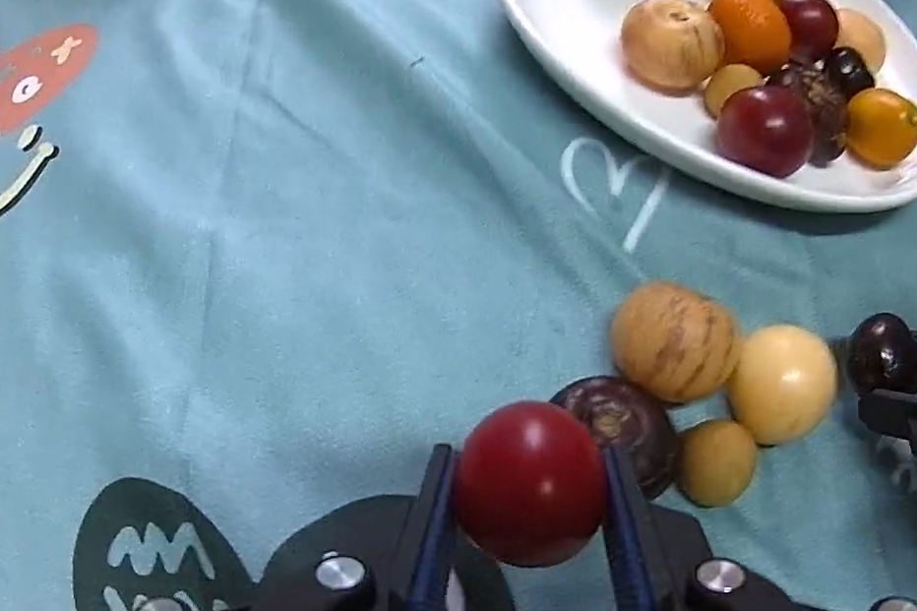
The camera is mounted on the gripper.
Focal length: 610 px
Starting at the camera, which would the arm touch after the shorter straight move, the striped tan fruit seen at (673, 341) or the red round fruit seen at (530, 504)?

the red round fruit

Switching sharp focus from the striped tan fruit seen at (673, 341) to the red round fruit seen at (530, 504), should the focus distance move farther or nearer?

nearer

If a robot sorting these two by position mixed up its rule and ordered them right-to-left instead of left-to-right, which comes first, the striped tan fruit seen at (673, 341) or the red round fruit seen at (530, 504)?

the striped tan fruit

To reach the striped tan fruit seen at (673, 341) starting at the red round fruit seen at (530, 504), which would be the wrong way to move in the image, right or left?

left

